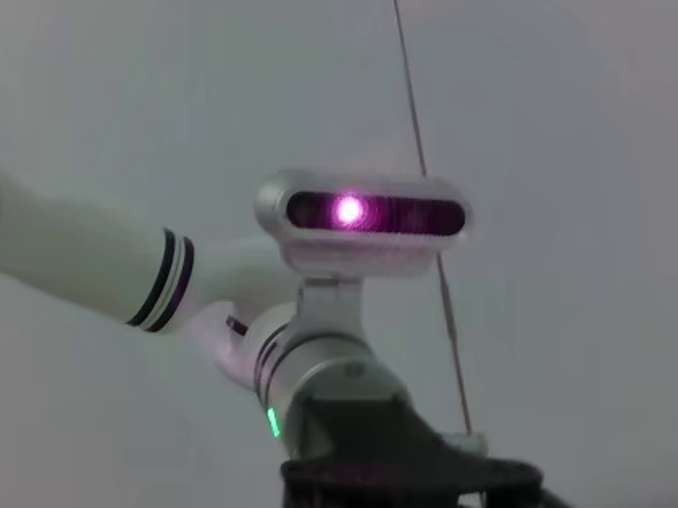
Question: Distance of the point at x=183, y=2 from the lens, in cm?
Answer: 73.1

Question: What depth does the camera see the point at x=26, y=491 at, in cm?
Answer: 74.5

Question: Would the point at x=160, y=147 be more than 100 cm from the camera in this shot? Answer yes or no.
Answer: No.

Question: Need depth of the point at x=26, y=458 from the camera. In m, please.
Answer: 0.744

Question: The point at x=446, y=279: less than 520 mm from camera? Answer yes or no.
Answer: No.

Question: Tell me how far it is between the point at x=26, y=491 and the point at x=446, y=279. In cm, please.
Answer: 36.1

